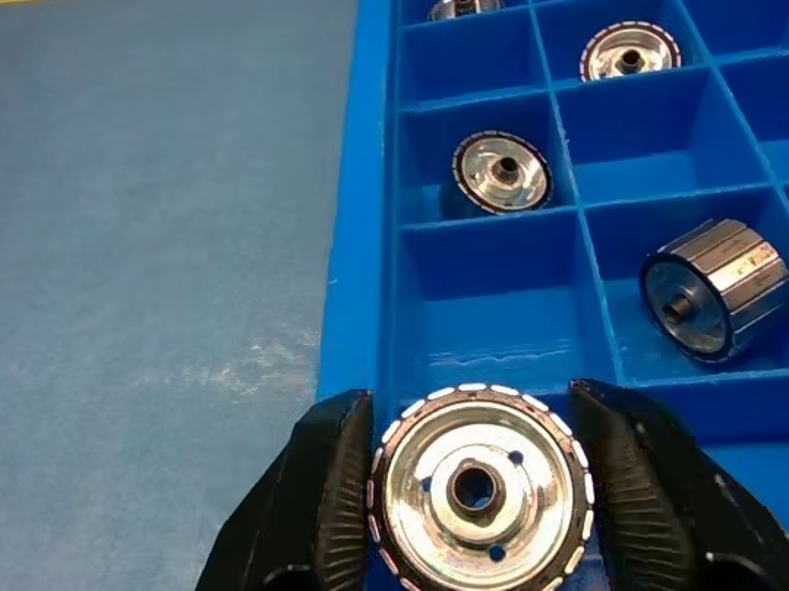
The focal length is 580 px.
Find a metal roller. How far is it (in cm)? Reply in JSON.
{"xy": [715, 285], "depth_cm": 12.9}
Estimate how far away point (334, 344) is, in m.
0.11
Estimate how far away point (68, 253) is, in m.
0.23
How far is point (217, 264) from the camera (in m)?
0.21
